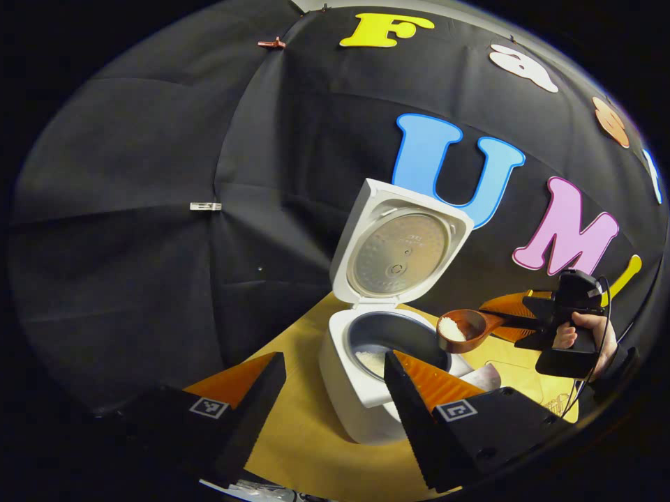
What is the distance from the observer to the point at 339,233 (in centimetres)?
70.4

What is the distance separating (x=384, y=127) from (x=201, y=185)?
53.5cm

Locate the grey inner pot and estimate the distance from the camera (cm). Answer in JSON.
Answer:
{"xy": [391, 339], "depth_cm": 44.5}

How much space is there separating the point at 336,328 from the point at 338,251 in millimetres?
148

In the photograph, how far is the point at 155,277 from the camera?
18.63 inches

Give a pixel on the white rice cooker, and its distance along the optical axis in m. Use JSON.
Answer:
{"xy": [359, 404], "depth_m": 0.223}

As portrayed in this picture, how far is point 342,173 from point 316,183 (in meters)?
0.093

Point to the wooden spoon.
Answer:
[460,328]

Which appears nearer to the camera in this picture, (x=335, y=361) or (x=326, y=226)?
(x=335, y=361)

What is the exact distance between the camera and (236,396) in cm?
7.8

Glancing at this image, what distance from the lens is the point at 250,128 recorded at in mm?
568

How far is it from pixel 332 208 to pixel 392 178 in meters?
0.213

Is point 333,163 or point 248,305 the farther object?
point 248,305

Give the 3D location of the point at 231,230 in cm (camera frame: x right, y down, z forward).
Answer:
(-33.3, -7.7, 66.4)

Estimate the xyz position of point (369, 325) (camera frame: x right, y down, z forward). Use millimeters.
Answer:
(69, 171, 424)

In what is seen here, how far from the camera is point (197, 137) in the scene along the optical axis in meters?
0.460

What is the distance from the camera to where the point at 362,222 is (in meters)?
0.315

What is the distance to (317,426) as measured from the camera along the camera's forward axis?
264 millimetres

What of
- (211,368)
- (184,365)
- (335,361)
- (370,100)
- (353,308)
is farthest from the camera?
(211,368)

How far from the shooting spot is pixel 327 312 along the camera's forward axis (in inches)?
24.36
